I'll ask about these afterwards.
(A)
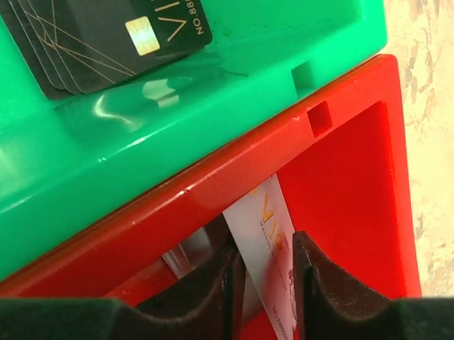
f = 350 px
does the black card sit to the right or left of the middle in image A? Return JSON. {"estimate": "left"}
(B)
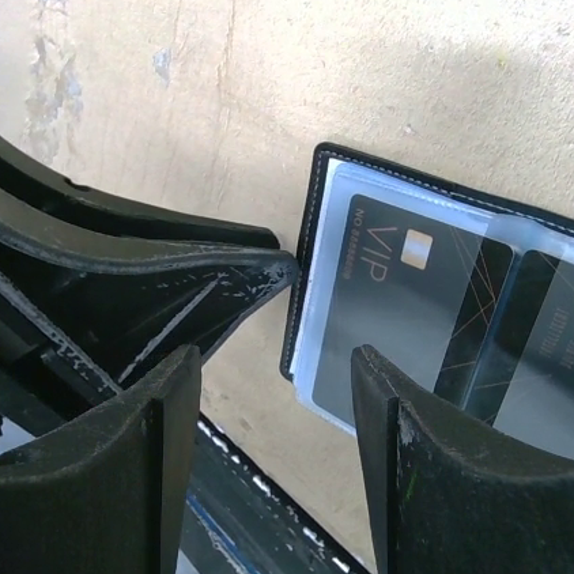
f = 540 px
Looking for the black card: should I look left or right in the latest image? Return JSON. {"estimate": "right"}
